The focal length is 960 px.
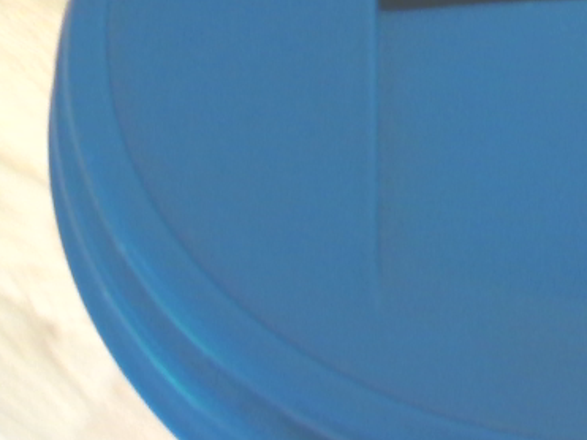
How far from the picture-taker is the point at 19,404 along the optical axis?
0.408 m

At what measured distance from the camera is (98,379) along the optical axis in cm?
41.2

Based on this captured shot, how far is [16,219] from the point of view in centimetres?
39.4

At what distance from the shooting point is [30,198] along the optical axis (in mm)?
393

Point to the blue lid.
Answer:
(470, 197)

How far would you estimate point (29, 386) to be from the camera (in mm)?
407

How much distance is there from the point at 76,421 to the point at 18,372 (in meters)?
0.032

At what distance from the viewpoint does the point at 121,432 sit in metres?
0.418

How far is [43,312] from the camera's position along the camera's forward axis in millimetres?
403

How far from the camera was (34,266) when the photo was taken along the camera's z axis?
399 millimetres

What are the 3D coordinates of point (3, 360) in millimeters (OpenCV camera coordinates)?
(-118, 57, 404)

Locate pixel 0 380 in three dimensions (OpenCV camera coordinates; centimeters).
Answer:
(-12.0, 6.6, 40.5)
